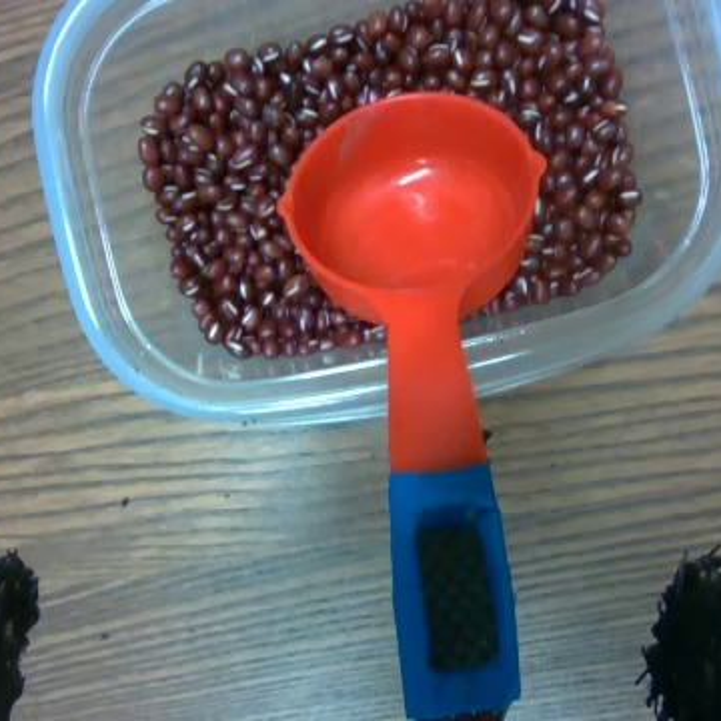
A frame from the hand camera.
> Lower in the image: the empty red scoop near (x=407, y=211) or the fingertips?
In the image, the fingertips appear lower than the empty red scoop near (x=407, y=211).
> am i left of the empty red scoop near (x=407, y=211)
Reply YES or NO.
YES
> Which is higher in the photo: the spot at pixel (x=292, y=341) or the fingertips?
In the photo, the spot at pixel (x=292, y=341) appears higher than the fingertips.
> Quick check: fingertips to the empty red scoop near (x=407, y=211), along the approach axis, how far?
Around 11.3 cm to go.
